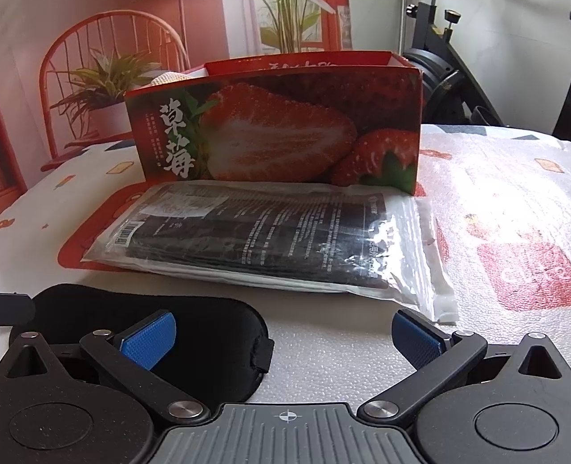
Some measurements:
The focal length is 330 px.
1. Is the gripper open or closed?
It is open
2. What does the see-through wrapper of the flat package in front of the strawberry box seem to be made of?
Clear plastic
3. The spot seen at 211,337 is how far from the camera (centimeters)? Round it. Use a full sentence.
The spot seen at 211,337 has a depth from the camera of 19 cm.
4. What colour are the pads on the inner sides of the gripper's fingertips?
The fingertip pads are blue.
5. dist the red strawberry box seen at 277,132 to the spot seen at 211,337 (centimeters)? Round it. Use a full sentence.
Between the red strawberry box seen at 277,132 and the spot seen at 211,337, the distance is 20 cm.
